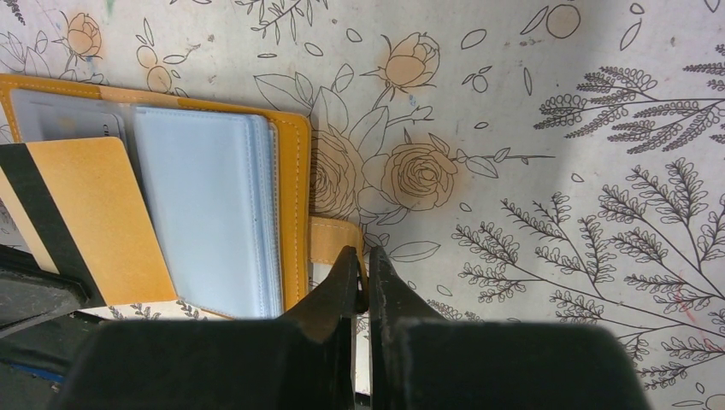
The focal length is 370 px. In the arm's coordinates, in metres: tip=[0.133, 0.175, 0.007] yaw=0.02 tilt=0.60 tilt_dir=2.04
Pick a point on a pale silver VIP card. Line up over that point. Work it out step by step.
Pale silver VIP card: pixel (56, 117)
Spot straight below the gripper: (366, 250)
Gap right in the image ≈ -0.138 m
Gap up in the image ≈ 0.054 m
Image right, in the arm's axes = (cos(yaw), sin(yaw)) = (cos(0.02), sin(0.02)) = (1.000, 0.020)
Image up, in the arm's axes = (-sin(yaw), cos(yaw)) = (-0.020, 1.000)
Move = gap right * image right + gap up * image up = -0.138 * (1.000, 0.020) + 0.054 * (-0.020, 1.000) = (-0.139, 0.051) m
New position = tip + move = (0.133, 0.175) + (-0.139, 0.051) = (-0.006, 0.226) m
Distance to move = sqrt((-0.139)^2 + 0.051^2) = 0.148 m
Lined up to begin with (within 0.02 m)? 0.148 >= 0.02, so no
